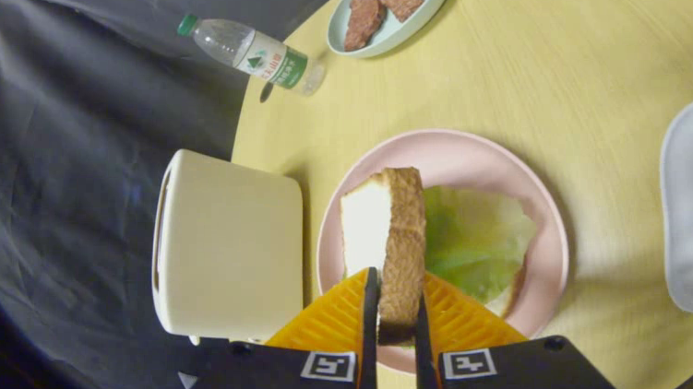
So how far away from us is the pink plate seen at (536, 196) in this picture? In cm, please.
Answer:
15.0 cm
Which is nearest the camera out of the cream toaster seen at (227, 242) and the spot at pixel (517, 234)?
Answer:
The spot at pixel (517, 234)
How far does the camera sit from the spot at pixel (542, 322)? In cm, please.
Answer:
13.3 cm
the spot at pixel (543, 158) further from lens than the spot at pixel (304, 164)
True or false?
Answer:
False
